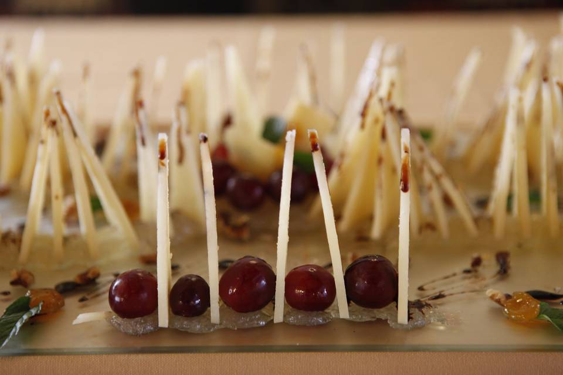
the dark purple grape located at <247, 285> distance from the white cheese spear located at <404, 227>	6 cm
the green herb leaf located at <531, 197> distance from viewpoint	51 cm
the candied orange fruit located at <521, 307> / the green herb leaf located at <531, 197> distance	14 cm
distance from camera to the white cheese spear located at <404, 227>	37 cm
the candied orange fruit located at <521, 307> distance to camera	38 cm
